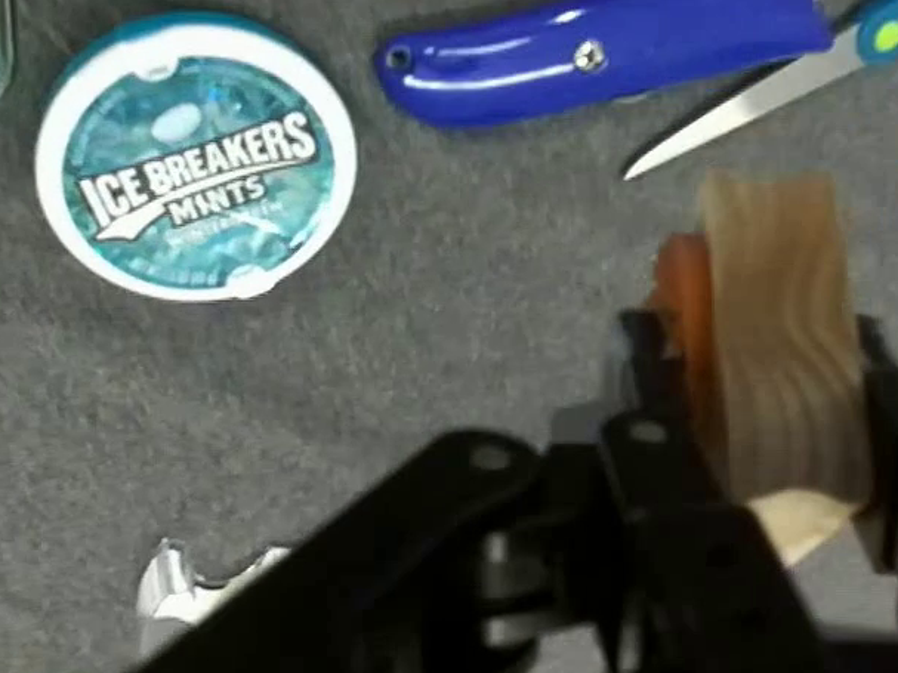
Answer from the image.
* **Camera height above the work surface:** 11 inches.
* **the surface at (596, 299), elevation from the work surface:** 0 inches.
